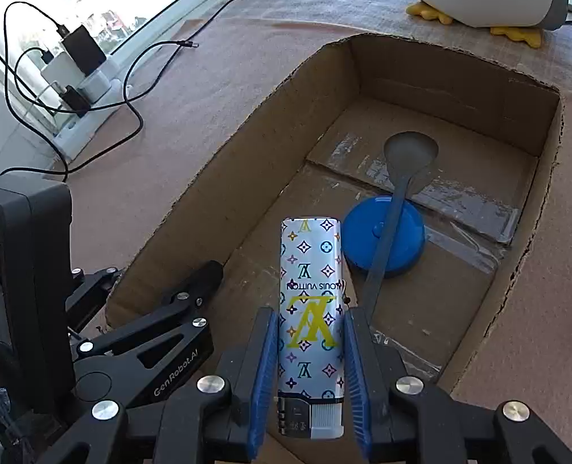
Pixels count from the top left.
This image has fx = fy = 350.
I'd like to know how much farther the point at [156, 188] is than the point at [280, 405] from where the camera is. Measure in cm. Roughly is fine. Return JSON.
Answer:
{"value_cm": 20}
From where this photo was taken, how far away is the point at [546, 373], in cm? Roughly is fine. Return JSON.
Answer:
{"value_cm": 14}
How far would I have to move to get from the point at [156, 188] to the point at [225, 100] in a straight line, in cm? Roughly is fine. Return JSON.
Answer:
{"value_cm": 11}
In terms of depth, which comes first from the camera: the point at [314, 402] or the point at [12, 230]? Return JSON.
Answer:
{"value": "point at [12, 230]"}
